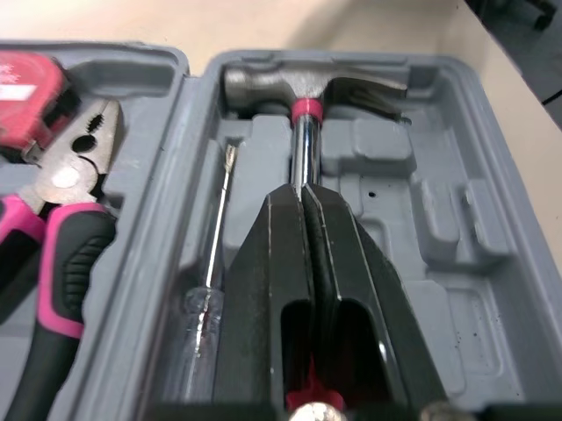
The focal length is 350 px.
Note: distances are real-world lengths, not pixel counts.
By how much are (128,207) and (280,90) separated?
3.11 inches

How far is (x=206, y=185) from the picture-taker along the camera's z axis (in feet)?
0.396

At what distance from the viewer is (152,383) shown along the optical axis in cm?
8.5

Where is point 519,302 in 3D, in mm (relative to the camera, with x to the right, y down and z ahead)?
(68, 27, 97)

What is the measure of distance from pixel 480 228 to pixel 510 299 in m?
0.023

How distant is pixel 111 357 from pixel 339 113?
12.1cm

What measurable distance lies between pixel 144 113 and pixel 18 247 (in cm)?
6.9

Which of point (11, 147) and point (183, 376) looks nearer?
point (183, 376)

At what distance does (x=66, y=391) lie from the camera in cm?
8.5

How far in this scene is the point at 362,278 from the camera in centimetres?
6.1

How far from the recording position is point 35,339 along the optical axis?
0.306 feet

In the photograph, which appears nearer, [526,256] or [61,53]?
[526,256]

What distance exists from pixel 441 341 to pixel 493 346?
21mm

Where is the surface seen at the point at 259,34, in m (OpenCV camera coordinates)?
(-0.014, -0.102, 0.200)

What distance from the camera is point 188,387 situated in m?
0.088

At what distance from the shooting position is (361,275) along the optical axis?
2.43 inches

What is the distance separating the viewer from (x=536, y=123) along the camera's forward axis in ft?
0.476

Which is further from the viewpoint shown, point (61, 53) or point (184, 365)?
point (61, 53)

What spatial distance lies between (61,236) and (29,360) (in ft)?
0.119

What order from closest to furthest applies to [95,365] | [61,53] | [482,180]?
[95,365] → [482,180] → [61,53]

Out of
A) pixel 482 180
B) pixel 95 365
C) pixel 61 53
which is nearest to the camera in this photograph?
pixel 95 365

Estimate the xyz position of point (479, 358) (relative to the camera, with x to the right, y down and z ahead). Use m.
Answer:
(0.054, 0.041, 0.093)

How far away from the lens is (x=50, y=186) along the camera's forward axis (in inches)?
4.83
